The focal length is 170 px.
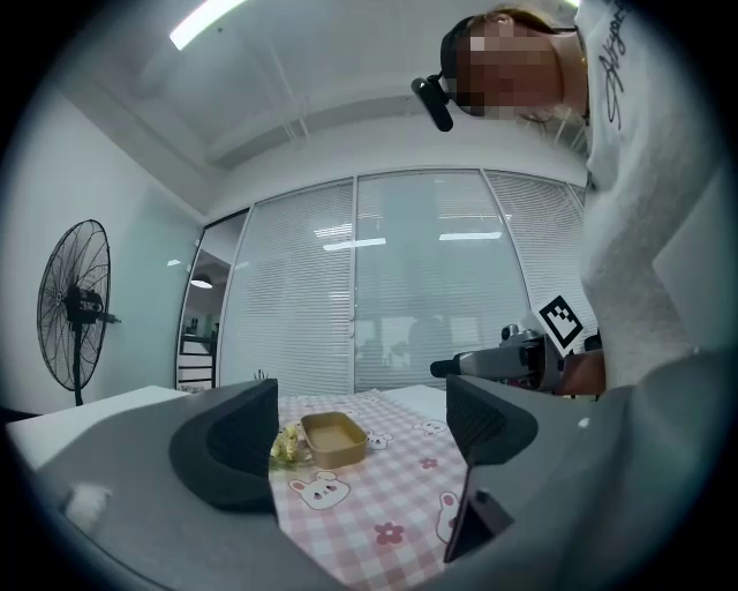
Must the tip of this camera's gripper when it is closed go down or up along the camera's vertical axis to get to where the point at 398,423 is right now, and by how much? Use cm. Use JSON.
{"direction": "down", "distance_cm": 31.8}

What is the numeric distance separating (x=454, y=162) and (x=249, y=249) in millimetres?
2014

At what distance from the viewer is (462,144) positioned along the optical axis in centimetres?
130.4

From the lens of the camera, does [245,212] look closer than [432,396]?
No

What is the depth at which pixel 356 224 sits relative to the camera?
1.208 meters

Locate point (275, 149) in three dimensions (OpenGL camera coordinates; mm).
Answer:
(-1316, 2027, -1824)

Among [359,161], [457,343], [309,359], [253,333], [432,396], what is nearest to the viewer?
[432,396]

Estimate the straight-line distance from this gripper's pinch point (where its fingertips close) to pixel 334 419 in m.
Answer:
0.414

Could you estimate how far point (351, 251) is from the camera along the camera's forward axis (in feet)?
3.790

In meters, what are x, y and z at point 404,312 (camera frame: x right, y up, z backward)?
(0.200, -0.102, -0.984)

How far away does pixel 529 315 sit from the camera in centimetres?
83.9

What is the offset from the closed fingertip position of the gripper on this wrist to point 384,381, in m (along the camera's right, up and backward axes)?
(0.076, -0.428, -0.788)

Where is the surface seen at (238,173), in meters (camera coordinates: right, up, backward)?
(-1.890, 1.743, -1.842)

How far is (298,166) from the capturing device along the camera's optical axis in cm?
155.1

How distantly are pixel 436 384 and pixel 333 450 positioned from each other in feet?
2.534

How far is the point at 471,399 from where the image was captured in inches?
2.48

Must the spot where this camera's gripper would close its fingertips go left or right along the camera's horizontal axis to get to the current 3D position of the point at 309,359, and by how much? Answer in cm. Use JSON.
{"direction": "left", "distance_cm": 37.5}

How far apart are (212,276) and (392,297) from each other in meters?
2.337

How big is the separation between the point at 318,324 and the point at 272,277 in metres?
0.557

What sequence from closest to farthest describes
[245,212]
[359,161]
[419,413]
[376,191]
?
[419,413]
[376,191]
[359,161]
[245,212]

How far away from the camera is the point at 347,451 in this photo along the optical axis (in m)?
0.251

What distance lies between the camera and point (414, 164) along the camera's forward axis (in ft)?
4.236

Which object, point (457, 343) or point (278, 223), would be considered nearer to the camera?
point (457, 343)

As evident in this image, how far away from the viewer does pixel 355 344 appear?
3.205ft

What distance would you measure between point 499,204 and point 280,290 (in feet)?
5.825

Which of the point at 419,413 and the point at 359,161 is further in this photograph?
the point at 359,161

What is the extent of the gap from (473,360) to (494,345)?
0.969 m
